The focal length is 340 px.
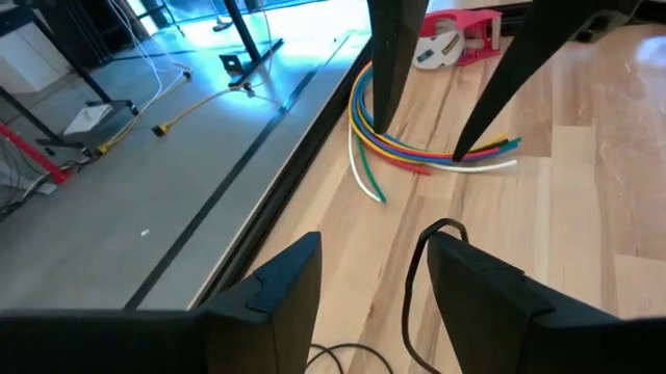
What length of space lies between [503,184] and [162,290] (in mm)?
1526

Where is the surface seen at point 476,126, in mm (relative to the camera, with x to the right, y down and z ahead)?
(62, -28, 148)

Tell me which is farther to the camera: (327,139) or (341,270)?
(327,139)

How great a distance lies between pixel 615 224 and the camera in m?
0.281

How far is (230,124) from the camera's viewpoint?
92.11 inches

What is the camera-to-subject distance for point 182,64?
3.419m

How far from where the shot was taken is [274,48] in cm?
307.7

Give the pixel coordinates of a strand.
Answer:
[440,225]

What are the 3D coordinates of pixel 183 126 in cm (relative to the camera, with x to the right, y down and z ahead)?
(-114.6, -48.2, 251.9)

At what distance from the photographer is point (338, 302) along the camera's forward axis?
30.3 cm

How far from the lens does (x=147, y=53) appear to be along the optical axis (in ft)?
13.071

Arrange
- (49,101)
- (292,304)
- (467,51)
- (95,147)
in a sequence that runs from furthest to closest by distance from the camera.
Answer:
(49,101) > (95,147) > (467,51) > (292,304)

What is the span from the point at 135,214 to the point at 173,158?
48.1cm

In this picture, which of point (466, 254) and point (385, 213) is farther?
point (385, 213)

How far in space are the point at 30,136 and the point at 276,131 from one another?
7.470ft

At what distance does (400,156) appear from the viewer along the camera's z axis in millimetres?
399

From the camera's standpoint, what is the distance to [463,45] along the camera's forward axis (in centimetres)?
50.2

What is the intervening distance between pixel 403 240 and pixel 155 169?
225.8cm
